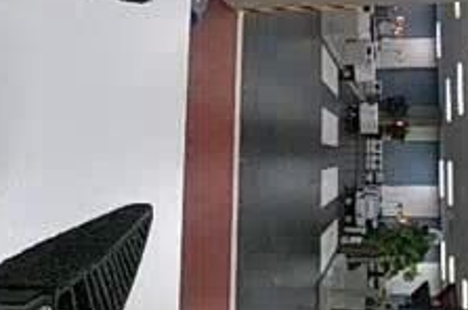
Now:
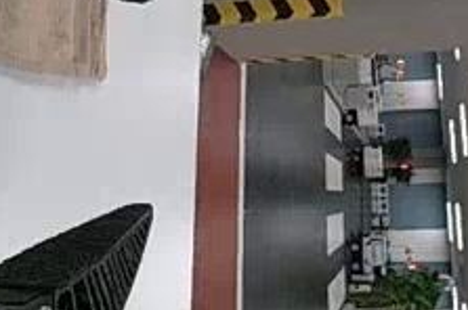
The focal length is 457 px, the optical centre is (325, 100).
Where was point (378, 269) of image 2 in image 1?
[370, 222]
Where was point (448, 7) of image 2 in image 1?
out of view
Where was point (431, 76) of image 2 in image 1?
[430, 34]
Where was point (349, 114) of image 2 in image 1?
[346, 69]
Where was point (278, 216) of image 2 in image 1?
[274, 169]
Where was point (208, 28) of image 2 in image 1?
out of view
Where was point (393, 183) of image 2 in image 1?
[388, 140]
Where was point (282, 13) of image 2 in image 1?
out of view
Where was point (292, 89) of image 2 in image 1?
[290, 41]
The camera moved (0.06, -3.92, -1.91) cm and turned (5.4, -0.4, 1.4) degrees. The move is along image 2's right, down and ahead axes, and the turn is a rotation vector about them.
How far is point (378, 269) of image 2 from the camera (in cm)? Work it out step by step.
Match in image 1: (370, 222)
Lens distortion: small
Corrected for the turn = (370, 222) rotated by (-5.4, 0.4, -1.4) degrees = (378, 268)
Parallax in y = 268 - 269 = -1 px, too small to triangulate
Depth: about 926.1 cm
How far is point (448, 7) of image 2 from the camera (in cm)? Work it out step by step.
Match in image 1: out of view, so can't triangulate
Depth: about 225.0 cm
